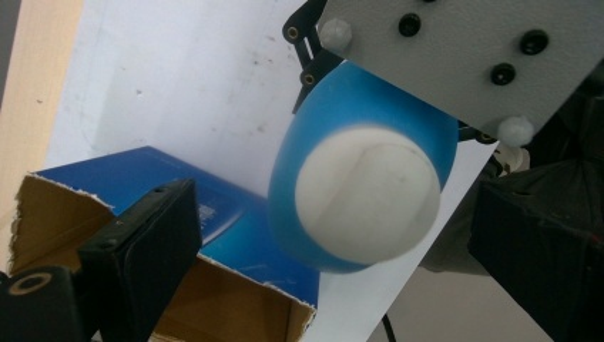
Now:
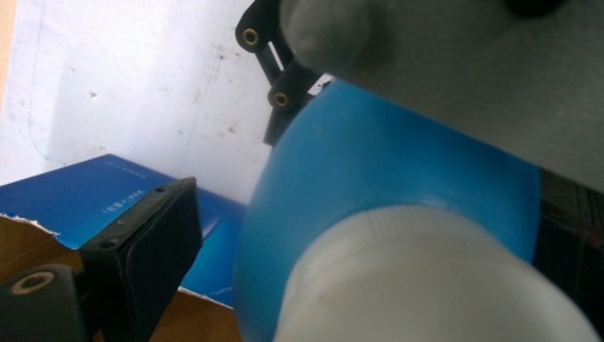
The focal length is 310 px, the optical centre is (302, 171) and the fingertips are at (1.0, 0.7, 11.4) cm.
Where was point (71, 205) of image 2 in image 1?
[121, 185]
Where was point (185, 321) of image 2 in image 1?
[204, 303]
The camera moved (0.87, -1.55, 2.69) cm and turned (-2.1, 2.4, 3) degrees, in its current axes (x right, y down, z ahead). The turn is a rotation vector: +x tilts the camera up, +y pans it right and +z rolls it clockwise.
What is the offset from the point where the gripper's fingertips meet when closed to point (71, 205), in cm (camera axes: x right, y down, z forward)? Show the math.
In image 1: (121, 185)
Lens distortion: small
Without the rotation = (121, 185) rotated by (2.1, -2.4, -3) degrees = (104, 184)
Shift in x = 104 - 71 = 33 px
Pixels from centre = 104 - 302 = -198 px
Depth = (focal length · move right - pixels from centre · move ahead) / shift = (310 · 0.87 - (-198) · 2.69) / 33 = (269.7 - (-532.62)) / 33 = 802.32 / 33 = 24.3 cm
Right of the camera ≈ -18.3 cm
Down from the camera ≈ 2.7 cm
Offset = (right, down, depth) - fingertips = (-18.3, 2.7, 24.3) - (1.0, 0.7, 11.4) = (-19.3, 2.0, 12.9) cm
Between the fingers? no
